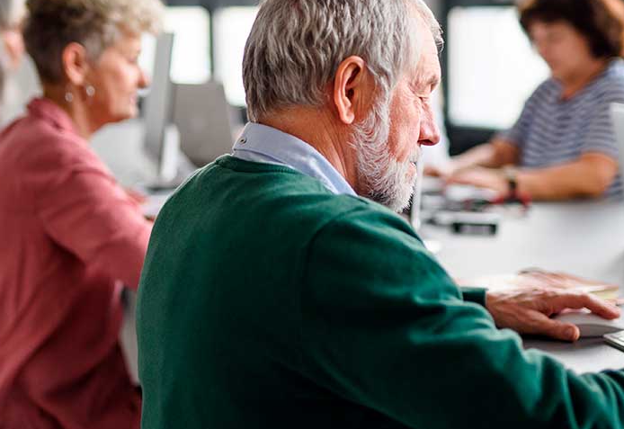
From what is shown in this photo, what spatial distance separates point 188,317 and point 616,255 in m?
1.26

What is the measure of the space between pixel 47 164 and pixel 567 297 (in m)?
0.98

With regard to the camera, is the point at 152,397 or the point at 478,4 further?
the point at 478,4

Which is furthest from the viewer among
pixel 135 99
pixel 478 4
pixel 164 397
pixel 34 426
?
pixel 478 4

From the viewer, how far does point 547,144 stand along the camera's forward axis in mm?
3379

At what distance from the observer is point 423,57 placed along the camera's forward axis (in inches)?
49.1

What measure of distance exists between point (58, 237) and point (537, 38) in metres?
1.84

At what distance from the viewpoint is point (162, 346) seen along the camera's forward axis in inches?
46.7

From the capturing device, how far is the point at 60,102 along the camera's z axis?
2.22m

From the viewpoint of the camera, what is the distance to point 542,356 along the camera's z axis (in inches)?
42.0

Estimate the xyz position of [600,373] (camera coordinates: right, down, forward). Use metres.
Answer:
(0.30, 0.16, 1.13)

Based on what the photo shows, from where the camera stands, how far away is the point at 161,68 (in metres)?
3.24

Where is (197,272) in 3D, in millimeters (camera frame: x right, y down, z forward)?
(-118, 60, 1130)

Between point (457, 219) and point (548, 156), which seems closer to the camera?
point (457, 219)

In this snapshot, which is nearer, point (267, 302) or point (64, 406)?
point (267, 302)

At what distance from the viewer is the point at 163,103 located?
3292mm

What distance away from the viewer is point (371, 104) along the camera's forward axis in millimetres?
1210

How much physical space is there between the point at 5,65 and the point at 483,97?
1.86m

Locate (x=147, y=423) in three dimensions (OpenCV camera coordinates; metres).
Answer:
(-0.19, 0.24, 1.26)

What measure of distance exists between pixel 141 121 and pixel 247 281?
4149 millimetres

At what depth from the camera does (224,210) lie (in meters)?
1.13

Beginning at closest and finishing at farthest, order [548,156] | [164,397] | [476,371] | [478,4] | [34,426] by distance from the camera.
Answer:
[476,371]
[164,397]
[34,426]
[548,156]
[478,4]

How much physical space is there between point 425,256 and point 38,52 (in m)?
1.43
